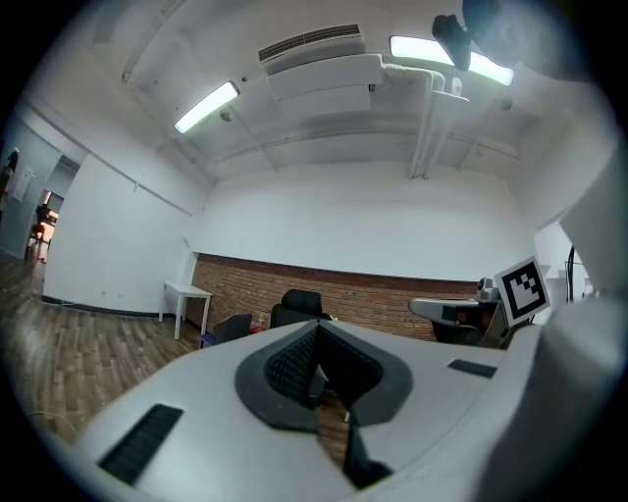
> which one closer to camera, the point at [261, 321] or the point at [229, 156]?
point at [261, 321]
> For the point at [392, 139] and the point at [204, 211], whose distance to the camera is larger?
point at [204, 211]
> The point at [251, 160] and the point at [314, 269]: which of them is farther from the lens?
point at [251, 160]
